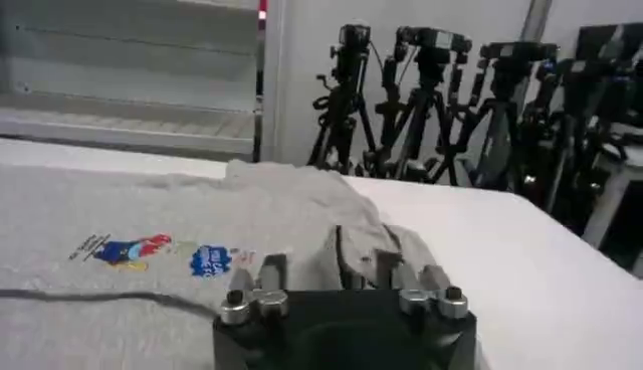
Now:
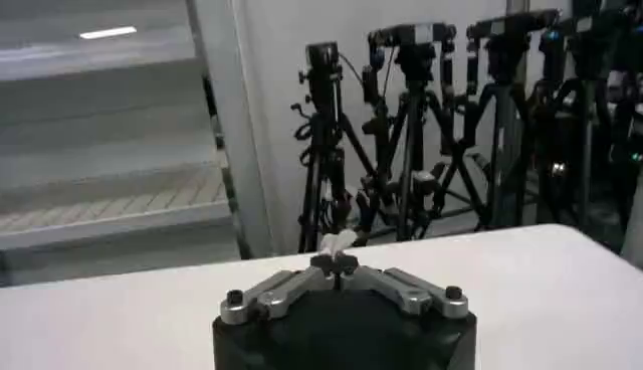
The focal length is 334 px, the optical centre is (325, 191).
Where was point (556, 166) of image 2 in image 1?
[528, 178]
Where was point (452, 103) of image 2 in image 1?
[455, 108]
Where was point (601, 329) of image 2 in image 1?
[518, 238]
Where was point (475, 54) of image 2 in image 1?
[483, 71]
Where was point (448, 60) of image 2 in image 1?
[459, 70]
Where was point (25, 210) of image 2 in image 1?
[62, 111]
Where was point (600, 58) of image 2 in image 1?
[585, 98]
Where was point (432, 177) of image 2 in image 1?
[424, 168]
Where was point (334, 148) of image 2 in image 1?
[348, 117]
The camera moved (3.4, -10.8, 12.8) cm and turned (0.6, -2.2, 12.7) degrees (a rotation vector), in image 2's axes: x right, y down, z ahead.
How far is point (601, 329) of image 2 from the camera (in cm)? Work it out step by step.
In image 1: (518, 238)
Lens distortion: small
Without the rotation = (518, 238) rotated by (-0.6, 2.2, -12.7) degrees = (542, 197)
Shift in y = 197 − 329 = -132 px
Pixels from centre = 197 − 191 = 6 px
Depth = (focal length × move down − pixels from centre × move ahead) ÷ shift = (334 × (-10.8) − 6 × 12.8) ÷ (-132) = (-3607.2 − 76.8) ÷ (-132) = -3684 ÷ (-132) = 27.9 cm
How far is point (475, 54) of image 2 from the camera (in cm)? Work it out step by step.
In image 1: (483, 71)
Lens distortion: small
Without the rotation = (483, 71) rotated by (-0.6, 2.2, -12.7) degrees = (468, 39)
Shift in y = 39 − 54 = -15 px
Pixels from centre = 39 − 191 = -152 px
Depth = (focal length × move down − pixels from centre × move ahead) ÷ shift = (334 × (-10.8) − (-152) × 12.8) ÷ (-15) = (-3607.2 − (-1945.6)) ÷ (-15) = -1661.6 ÷ (-15) = 110.8 cm
